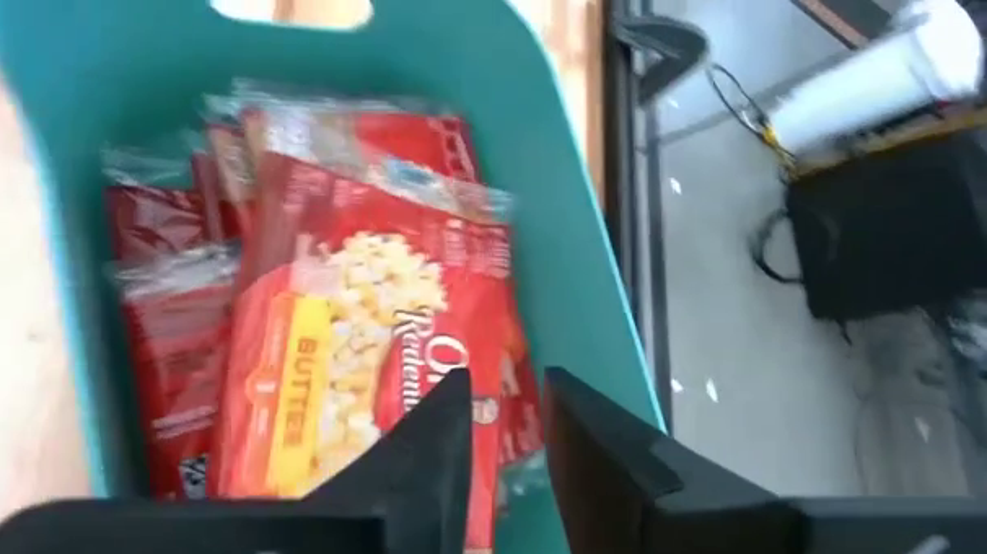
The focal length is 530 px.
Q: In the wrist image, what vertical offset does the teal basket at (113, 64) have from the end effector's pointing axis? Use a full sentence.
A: In the tool frame, the up-or-down offset from the tool line to the teal basket is 6.7 cm up.
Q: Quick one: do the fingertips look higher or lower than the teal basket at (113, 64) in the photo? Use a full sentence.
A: In the photo, the fingertips appear lower than the teal basket at (113, 64).
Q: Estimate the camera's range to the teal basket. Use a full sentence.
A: Relative to the camera, the teal basket sits at a depth of 18.0 cm.
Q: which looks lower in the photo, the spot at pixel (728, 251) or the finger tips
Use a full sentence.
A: In the photo, the finger tips appear lower than the spot at pixel (728, 251).
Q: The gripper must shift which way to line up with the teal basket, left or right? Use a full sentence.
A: Relative to my fingers, the teal basket is on my left.
